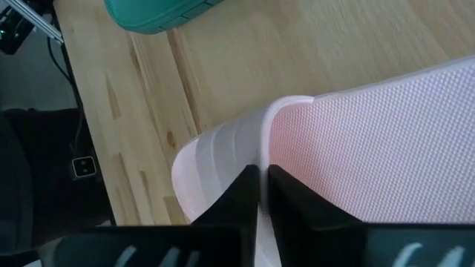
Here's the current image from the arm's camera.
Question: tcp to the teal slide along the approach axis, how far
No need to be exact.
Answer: 14 cm.

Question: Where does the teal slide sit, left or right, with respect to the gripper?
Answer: Left.

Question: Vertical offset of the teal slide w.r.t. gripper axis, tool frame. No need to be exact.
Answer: 8 cm up.

